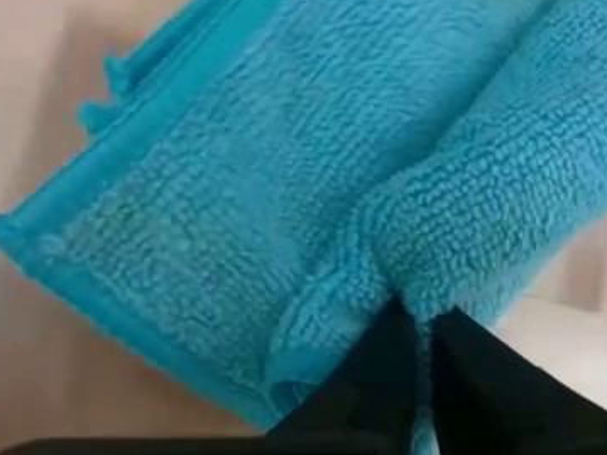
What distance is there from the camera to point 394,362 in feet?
0.25

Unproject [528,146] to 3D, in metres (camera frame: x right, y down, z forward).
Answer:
(0.044, -0.016, 0.103)

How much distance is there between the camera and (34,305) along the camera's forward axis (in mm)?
94

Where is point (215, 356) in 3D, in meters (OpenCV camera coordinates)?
(-0.015, 0.023, 0.101)

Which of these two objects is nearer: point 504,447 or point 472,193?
point 504,447

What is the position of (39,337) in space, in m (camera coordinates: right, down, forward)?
(-0.043, 0.018, 0.094)

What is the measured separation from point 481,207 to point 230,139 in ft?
0.16

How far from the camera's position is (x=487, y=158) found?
0.10 meters

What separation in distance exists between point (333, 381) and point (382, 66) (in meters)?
0.07

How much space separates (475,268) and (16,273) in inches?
3.09

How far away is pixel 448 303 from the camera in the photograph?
99mm

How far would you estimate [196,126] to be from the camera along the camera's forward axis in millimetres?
104

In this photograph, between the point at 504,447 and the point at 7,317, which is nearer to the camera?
the point at 504,447

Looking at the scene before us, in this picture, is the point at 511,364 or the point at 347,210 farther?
the point at 347,210

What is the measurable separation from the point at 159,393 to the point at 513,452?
0.07 metres

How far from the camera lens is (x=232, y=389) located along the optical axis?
3.99 inches

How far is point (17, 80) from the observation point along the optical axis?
0.313ft

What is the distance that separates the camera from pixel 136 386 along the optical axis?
100 millimetres

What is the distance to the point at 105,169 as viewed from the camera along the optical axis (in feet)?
0.33

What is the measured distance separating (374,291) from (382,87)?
4.4 cm

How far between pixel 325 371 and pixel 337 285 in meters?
0.01
